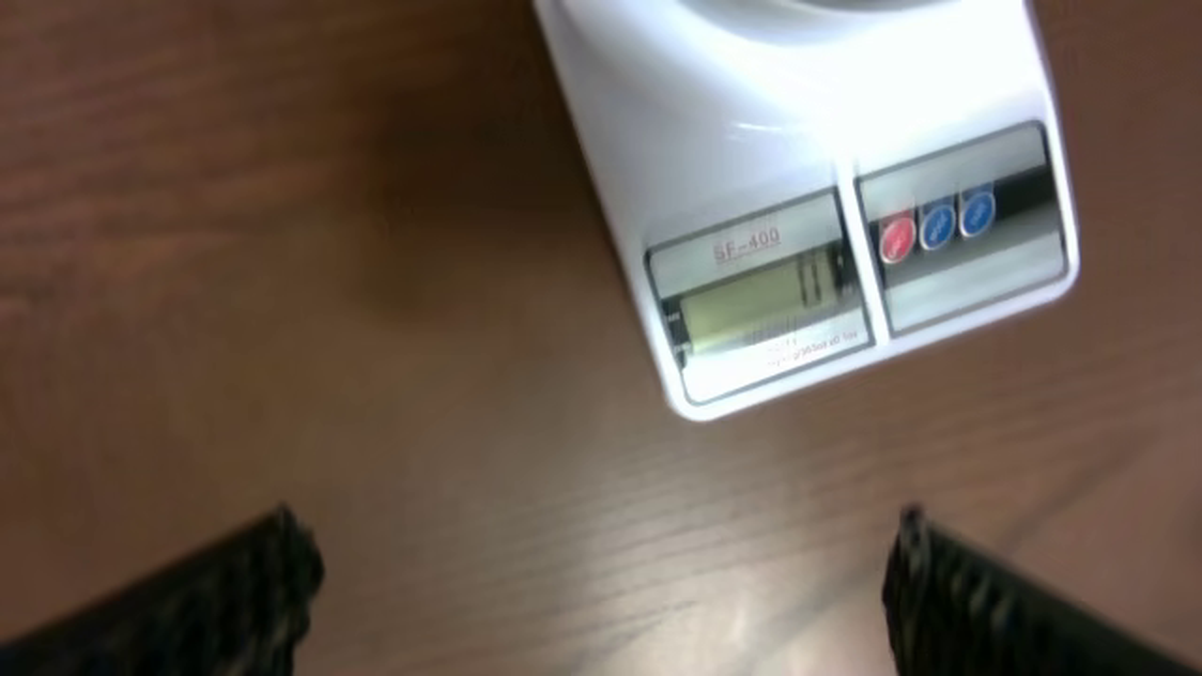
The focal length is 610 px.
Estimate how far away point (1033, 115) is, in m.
0.201
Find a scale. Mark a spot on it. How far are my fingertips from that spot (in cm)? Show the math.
Where the fingertips would meet: pixel (599, 554), depth ≈ 9.5 cm
Scale: pixel (819, 134), depth ≈ 19.6 cm
Forward = object depth − fingertip depth = 19.6 − 9.5 = 10.1 cm
Right of the fingertips ≈ 7.0 cm
Down from the fingertips ≈ -10.0 cm
Straight-line distance = √(forward² + right² + down²) = √(10.1² + 7.0² + (-10.0)²) = 15.8 cm
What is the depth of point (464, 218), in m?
0.216
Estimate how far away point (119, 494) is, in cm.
21.4
